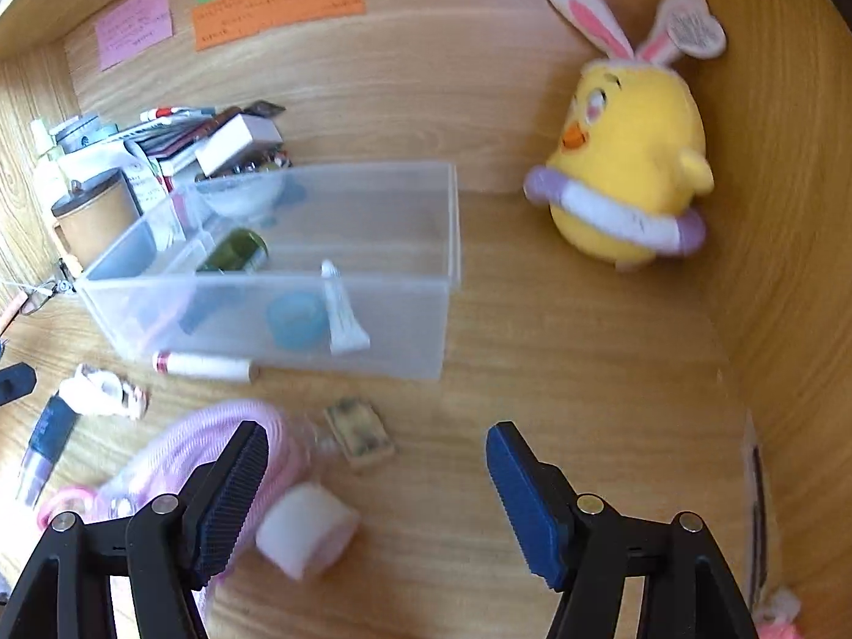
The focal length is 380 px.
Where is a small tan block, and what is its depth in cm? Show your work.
Position in the image: (360, 432)
Edge pixels: (337, 443), (380, 419)
Size in the image = sqrt((380 - 337)**2 + (443 - 419)**2) = 49 px
Actual size ~ 2.5 cm
Distance = focal length * actual size / size in the image = 380 * 2.5 / 49 = 19.4 cm
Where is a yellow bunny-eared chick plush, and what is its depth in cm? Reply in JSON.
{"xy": [626, 172], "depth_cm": 19.5}
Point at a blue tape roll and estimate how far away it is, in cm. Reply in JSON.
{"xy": [296, 319], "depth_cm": 19.6}
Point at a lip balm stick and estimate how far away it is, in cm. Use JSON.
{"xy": [205, 366], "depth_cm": 22.5}
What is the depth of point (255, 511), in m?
0.142
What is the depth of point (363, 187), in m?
0.290
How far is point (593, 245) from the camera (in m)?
0.246
